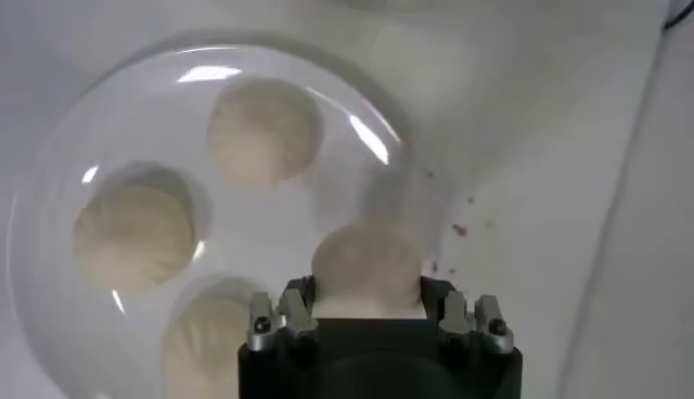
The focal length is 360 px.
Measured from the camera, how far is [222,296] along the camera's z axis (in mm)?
321

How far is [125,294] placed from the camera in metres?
0.305

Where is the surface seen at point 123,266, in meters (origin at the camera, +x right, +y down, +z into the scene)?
(-0.196, 0.056, 0.303)

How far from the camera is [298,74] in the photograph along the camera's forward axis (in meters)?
0.317

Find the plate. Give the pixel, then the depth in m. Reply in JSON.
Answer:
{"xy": [65, 164], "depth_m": 0.284}

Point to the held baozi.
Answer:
(365, 270)

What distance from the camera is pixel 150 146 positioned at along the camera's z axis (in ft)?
0.984

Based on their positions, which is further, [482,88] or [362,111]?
[482,88]

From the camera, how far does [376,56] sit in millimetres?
341

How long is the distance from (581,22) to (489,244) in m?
0.259

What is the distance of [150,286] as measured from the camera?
0.309 m

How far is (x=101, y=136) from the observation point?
0.943 ft

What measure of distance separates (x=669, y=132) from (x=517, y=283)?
8.93 inches

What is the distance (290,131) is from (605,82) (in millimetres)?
349

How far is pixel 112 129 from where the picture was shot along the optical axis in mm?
289

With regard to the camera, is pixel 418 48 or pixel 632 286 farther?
pixel 632 286

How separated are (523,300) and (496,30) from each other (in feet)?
0.944

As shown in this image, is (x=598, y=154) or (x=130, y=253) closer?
(x=130, y=253)

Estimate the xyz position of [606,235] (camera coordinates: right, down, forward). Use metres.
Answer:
(0.271, 0.037, 0.373)
